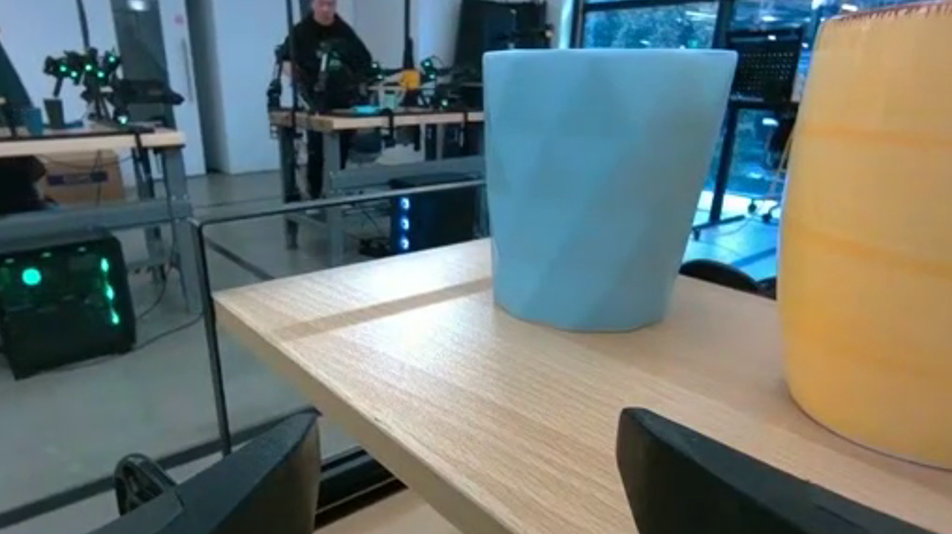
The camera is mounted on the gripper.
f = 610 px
- end effector aim correction toward the yellowish mug seen at (902, 233) (centimetres): right: 10.1 / up: 3.0
- end effector aim correction toward the blue mug seen at (602, 177) (centimetres): right: 5.4 / up: 3.5
- fingertip plane to the yellowish mug seen at (902, 233) (centimetres): 3.9
- the blue mug seen at (602, 177) approach depth from the fingertips (centimetres): 11.4
